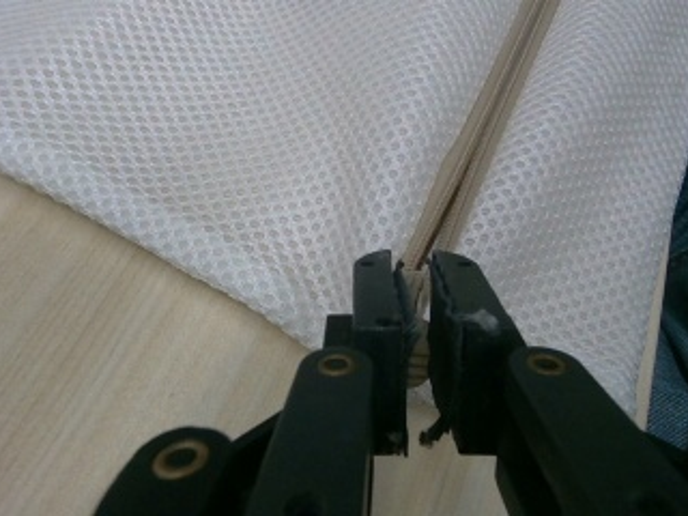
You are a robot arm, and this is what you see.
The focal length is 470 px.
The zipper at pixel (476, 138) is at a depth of 153 millimetres.
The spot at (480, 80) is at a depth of 163 millimetres.
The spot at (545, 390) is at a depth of 63 millimetres.
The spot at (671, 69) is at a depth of 168 millimetres.
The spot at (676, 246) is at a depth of 230 millimetres.
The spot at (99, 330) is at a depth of 126 millimetres.
